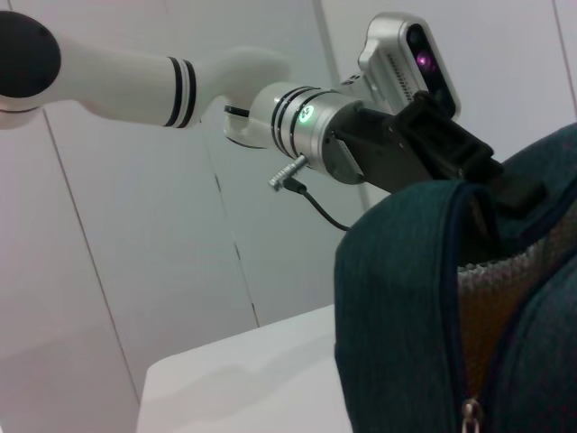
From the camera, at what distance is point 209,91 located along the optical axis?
0.490 meters

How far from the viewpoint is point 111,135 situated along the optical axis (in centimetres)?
140.9

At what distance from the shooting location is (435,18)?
86.3 cm

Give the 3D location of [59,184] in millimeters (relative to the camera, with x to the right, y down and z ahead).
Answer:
(-607, -87, 1418)

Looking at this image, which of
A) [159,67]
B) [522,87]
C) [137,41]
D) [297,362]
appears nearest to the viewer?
[159,67]

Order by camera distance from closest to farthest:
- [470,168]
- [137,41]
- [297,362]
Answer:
[470,168] → [297,362] → [137,41]

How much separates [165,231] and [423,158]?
1.204m

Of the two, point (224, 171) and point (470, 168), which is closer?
point (470, 168)

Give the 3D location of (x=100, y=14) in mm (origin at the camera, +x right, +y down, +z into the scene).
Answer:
(-483, -506, 1372)

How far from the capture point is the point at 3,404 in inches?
57.48

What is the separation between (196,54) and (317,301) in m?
0.723

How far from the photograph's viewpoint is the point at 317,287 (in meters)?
1.482

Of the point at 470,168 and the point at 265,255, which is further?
the point at 265,255

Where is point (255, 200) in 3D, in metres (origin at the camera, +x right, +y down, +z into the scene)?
(-0.104, -0.046, 1.446)

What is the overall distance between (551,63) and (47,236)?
1.241 m

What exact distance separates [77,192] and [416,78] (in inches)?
46.96

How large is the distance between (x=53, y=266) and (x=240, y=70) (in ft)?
3.709

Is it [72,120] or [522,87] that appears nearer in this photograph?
[522,87]

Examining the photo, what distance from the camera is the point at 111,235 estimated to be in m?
1.436

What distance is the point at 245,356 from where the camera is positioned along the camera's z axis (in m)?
0.638

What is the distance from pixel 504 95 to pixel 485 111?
5.1 centimetres

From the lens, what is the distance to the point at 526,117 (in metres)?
0.729

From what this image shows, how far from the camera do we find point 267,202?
4.750 feet
